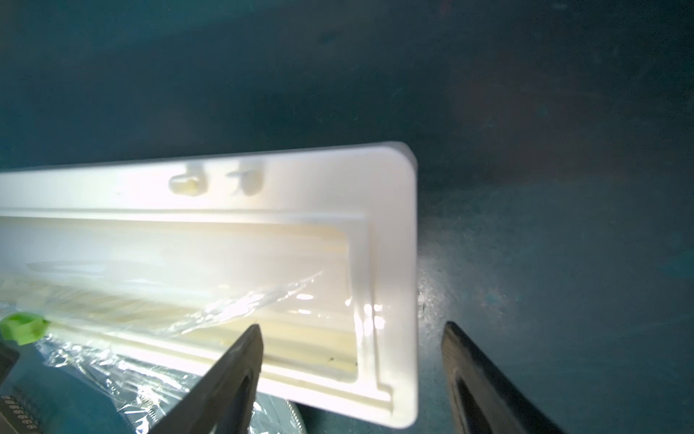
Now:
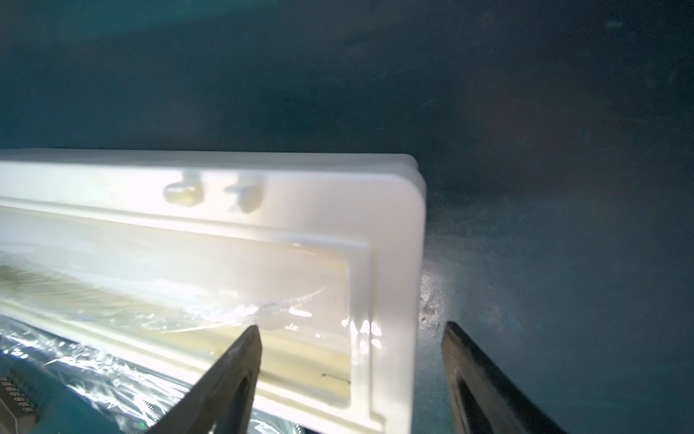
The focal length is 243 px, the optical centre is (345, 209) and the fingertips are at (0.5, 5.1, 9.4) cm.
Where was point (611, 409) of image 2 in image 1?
[593, 375]
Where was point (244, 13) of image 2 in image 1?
[228, 21]
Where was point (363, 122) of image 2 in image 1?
[339, 113]
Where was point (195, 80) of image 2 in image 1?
[185, 87]
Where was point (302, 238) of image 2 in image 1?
[303, 216]
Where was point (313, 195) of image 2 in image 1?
[310, 173]
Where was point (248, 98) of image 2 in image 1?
[233, 100]
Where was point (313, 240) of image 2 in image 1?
[313, 217]
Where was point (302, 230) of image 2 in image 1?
[302, 209]
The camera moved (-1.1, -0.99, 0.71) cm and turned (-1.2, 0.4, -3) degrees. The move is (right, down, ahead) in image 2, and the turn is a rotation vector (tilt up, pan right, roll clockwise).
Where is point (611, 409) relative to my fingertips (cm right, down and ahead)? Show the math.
Match in image 1: (593, 375)
Lens distortion: small
With the camera's turn undone = (593, 375) rotated by (1.2, -0.4, 3) degrees = (577, 379)
Shift in x = 577 − 611 = -34 px
Pixels from centre = 577 − 345 = 232 px
Depth = (focal length × move right − pixels from centre × move ahead) ÷ shift = (243 × (-1.1) − 232 × 0.71) ÷ (-34) = (-267.3 − 164.72) ÷ (-34) = -432.02 ÷ (-34) = 12.7 cm
Right of the camera ≈ 13.9 cm
Down from the camera ≈ 9.8 cm
Offset = (right, down, depth) − fingertips = (13.9, 9.8, 12.7) − (0.5, 5.1, 9.4) = (13.4, 4.7, 3.3) cm
If I closed now, would that point be between the fingertips? no
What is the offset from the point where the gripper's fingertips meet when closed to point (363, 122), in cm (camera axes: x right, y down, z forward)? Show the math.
Match in image 1: (339, 113)
Lens distortion: small
With the camera's turn undone = (339, 113) rotated by (1.2, -0.4, 3) degrees = (342, 107)
Shift in x = 342 − 363 = -21 px
Pixels from centre = 342 − 345 = -3 px
Depth = (focal length × move right − pixels from centre × move ahead) ÷ shift = (243 × (-1.1) − (-3) × 0.71) ÷ (-21) = (-267.3 − (-2.13)) ÷ (-21) = -265.17 ÷ (-21) = 12.6 cm
Right of the camera ≈ 0.9 cm
Down from the camera ≈ -4.2 cm
Offset = (right, down, depth) − fingertips = (0.9, -4.2, 12.6) − (0.5, 5.1, 9.4) = (0.4, -9.3, 3.2) cm
If I closed now, would that point be between the fingertips? no
